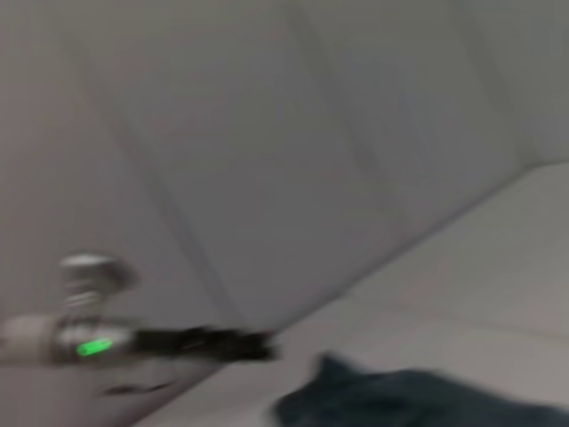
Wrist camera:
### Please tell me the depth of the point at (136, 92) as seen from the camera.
Roughly 802 mm from the viewpoint.

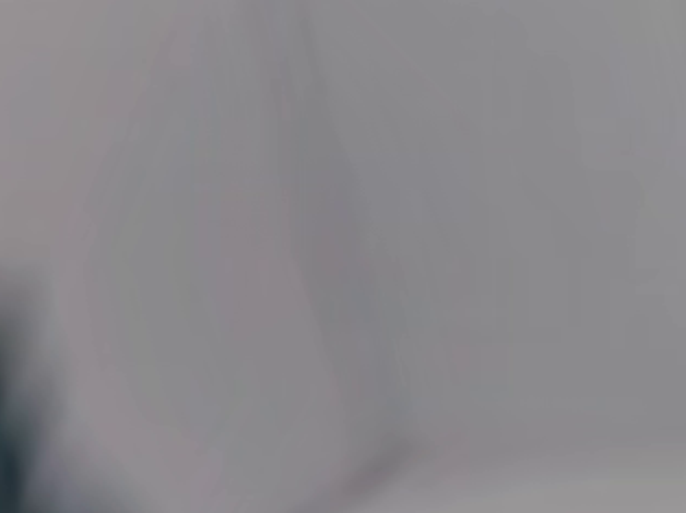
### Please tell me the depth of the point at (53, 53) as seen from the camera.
Roughly 852 mm from the viewpoint.

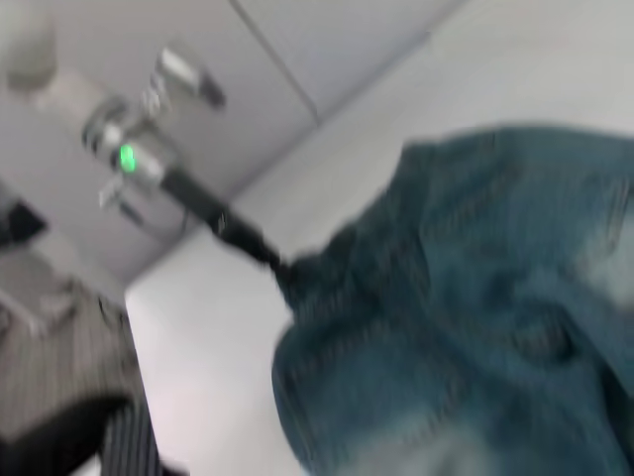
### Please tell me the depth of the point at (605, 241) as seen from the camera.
Roughly 391 mm from the viewpoint.

